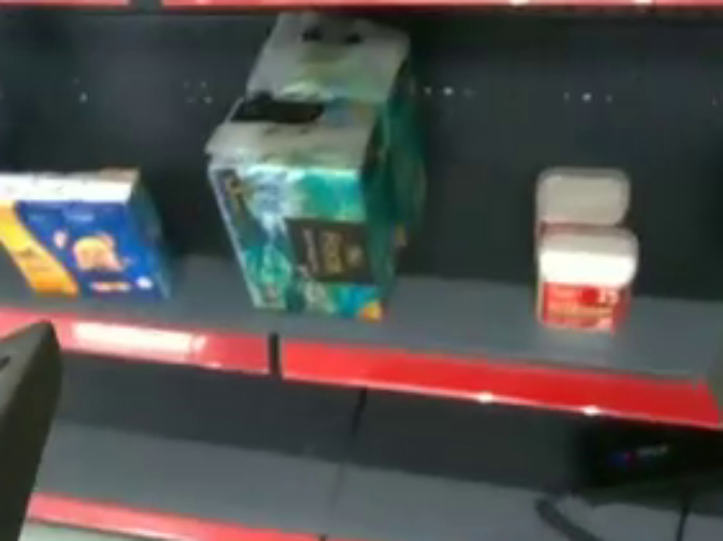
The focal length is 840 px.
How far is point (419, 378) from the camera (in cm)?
79.3
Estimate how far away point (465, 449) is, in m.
1.093
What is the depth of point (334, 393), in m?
1.163
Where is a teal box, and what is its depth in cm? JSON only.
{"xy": [296, 155], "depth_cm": 68.6}
